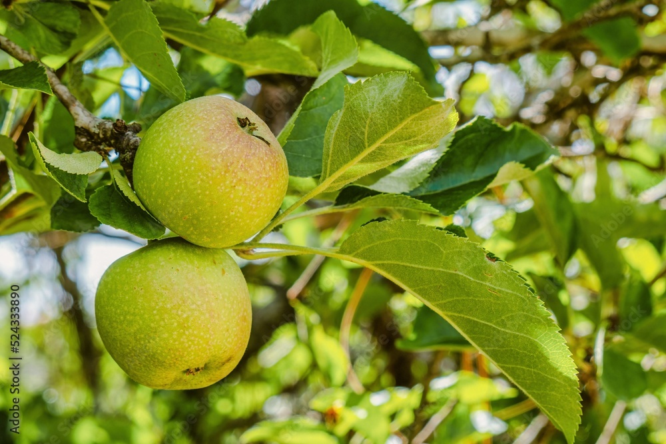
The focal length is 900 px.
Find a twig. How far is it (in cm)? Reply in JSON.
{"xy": [347, 325], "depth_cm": 56.6}
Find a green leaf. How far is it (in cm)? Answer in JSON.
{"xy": [482, 162], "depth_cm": 35.3}
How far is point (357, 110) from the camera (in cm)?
28.1
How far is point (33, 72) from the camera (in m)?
0.294
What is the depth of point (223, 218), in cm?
28.4
